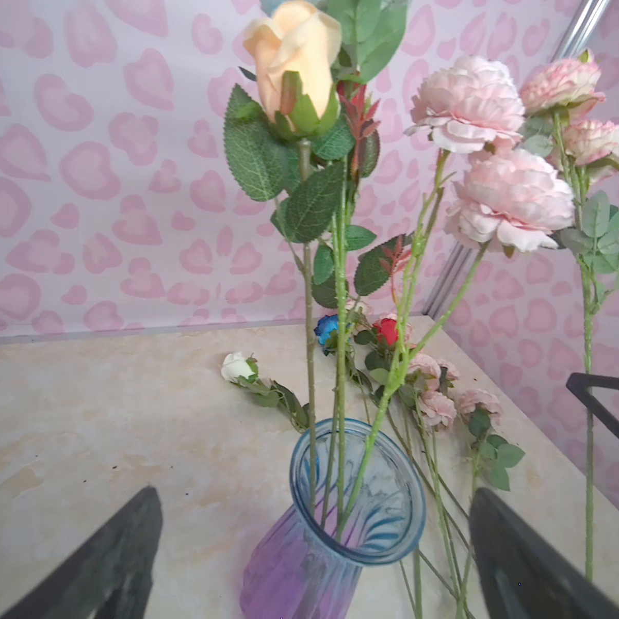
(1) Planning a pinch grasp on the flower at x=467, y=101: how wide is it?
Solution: About 6.8cm
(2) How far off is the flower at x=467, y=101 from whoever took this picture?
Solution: About 21.4cm
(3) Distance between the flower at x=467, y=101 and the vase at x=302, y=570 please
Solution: About 33.5cm
